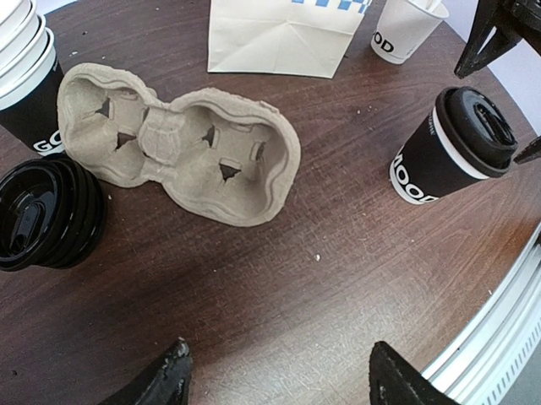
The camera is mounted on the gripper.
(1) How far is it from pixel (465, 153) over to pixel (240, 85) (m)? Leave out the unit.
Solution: 0.236
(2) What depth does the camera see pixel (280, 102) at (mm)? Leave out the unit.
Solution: 296
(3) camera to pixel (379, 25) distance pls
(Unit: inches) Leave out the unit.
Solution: 13.1
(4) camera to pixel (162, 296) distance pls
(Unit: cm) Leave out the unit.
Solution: 21.1
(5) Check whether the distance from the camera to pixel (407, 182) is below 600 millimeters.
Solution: Yes.
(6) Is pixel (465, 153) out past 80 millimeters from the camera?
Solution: Yes.
